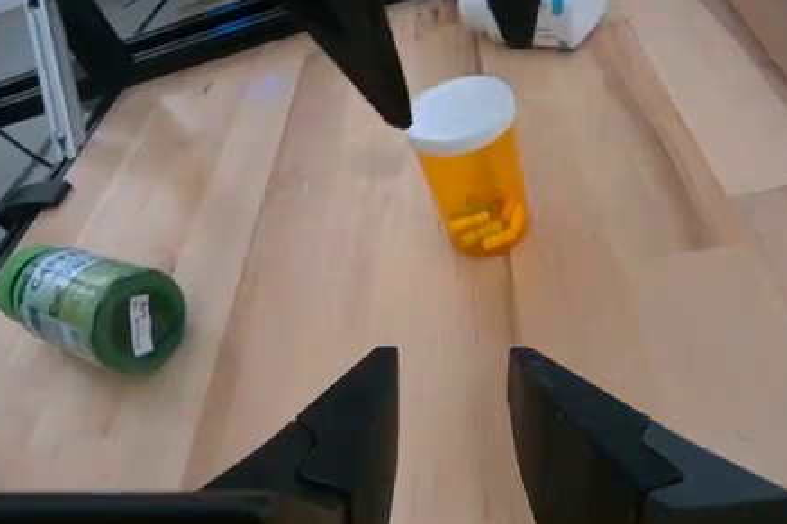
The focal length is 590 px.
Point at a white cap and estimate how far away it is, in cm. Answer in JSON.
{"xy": [467, 108], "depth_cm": 22.4}
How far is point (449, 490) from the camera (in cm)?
19.4
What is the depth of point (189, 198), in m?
0.376
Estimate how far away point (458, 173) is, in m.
0.226
